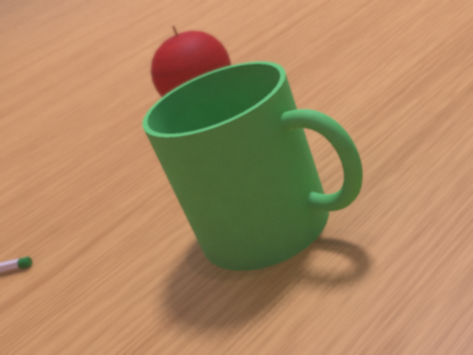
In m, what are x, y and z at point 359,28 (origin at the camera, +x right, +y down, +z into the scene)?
(0.132, -0.160, 0.601)

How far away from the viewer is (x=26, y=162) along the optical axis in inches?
23.95

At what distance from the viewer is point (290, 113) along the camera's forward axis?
0.288 m

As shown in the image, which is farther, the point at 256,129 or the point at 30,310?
the point at 30,310

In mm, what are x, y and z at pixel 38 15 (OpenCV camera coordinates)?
(-571, -464, 1608)

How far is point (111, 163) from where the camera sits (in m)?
0.526

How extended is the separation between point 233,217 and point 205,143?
1.88 inches

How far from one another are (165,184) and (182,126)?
0.360 feet

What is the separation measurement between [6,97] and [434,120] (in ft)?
2.371

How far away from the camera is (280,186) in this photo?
0.301m

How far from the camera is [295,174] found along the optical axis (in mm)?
306

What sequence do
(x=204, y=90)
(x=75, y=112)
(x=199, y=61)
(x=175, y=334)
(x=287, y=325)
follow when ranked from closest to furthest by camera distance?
1. (x=287, y=325)
2. (x=175, y=334)
3. (x=204, y=90)
4. (x=199, y=61)
5. (x=75, y=112)

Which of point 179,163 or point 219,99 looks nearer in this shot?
point 179,163

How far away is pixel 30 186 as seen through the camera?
1.792ft

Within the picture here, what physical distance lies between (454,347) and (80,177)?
0.381 metres

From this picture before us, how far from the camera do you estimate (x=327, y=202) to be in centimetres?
31.0

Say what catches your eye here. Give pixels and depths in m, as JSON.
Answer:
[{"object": "mug", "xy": [248, 164], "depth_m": 0.289}]

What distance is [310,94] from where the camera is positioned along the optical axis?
1.645 feet
